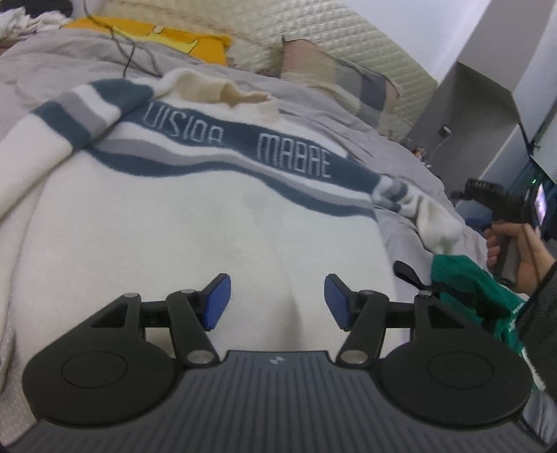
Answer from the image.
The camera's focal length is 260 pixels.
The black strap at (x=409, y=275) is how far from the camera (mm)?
362 millimetres
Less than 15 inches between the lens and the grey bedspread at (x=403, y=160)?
no
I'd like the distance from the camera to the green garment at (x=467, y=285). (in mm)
362 millimetres
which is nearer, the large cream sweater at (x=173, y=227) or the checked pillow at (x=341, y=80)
the large cream sweater
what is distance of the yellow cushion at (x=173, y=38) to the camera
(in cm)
66.5 centimetres
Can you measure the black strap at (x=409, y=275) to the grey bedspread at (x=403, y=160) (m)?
0.729 metres
